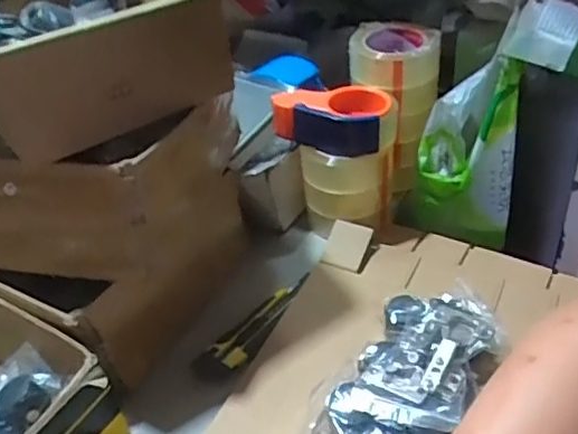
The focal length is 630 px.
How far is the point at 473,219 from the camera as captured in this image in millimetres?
883

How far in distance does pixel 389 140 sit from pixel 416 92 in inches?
3.62

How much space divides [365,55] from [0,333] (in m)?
0.536

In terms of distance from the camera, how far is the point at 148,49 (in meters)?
0.536

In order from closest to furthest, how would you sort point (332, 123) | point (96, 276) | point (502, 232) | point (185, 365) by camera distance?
point (96, 276) < point (185, 365) < point (332, 123) < point (502, 232)

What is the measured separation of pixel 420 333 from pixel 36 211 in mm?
375

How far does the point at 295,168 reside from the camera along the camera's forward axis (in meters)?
0.810

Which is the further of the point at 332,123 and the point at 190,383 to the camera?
the point at 332,123

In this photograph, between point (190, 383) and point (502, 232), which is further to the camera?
point (502, 232)

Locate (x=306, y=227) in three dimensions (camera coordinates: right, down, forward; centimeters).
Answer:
(2.5, 1.5, 85.5)

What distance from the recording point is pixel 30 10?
0.664m

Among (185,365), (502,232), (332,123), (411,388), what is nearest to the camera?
(411,388)

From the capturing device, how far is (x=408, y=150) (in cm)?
87.4

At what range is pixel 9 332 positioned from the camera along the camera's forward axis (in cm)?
65.0

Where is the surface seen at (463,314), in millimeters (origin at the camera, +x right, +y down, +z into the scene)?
(176, 99, 622)

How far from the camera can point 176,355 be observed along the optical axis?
672 mm

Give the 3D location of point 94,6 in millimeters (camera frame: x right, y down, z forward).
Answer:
(-223, -242, 734)

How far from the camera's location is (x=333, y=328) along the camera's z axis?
2.249ft

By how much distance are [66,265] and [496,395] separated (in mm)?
421

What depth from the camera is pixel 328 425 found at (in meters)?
0.573

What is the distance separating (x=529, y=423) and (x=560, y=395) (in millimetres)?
25

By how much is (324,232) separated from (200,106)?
0.888ft

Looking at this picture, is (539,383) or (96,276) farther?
(96,276)
